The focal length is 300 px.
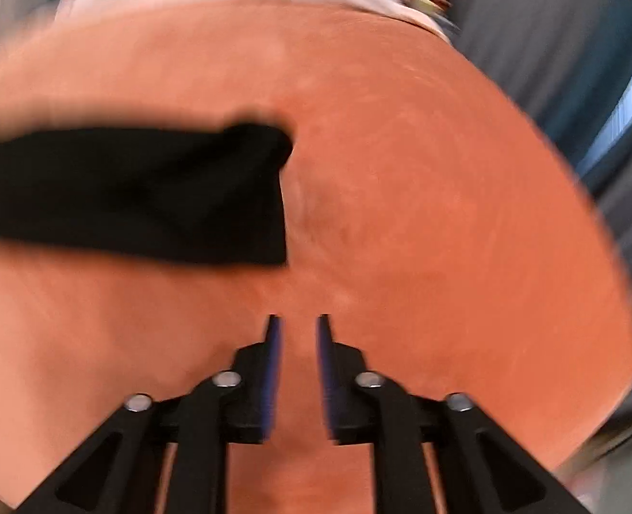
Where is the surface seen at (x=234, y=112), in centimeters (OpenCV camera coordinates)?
(-9.3, -16.8, 30.5)

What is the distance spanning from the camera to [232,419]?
0.069 metres

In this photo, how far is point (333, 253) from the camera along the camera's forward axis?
0.756 ft

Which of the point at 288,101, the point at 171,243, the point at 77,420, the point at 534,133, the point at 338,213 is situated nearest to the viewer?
the point at 77,420

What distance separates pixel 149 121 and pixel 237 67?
182 mm

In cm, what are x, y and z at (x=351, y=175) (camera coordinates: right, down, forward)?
(3.6, -8.0, 28.3)

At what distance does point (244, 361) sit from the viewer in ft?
0.308

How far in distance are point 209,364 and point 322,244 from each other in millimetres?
123

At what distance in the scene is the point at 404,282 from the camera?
9.06 inches

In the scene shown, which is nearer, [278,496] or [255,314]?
[278,496]

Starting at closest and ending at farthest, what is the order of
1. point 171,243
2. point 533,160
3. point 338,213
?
point 171,243 < point 338,213 < point 533,160

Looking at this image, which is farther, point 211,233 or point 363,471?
point 211,233

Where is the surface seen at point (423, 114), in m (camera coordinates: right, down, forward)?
(0.169, -0.218, 0.400)

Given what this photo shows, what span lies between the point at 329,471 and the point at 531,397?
0.657 feet

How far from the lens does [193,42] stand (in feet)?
1.365

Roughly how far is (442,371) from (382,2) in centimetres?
120.5

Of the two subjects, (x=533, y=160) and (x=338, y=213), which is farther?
(x=533, y=160)

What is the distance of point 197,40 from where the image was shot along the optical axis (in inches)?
16.76

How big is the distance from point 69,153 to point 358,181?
313 mm

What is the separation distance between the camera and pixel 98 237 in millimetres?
186

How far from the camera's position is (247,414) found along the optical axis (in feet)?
0.232

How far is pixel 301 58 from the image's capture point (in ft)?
1.414

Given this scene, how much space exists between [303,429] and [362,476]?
0.052 m
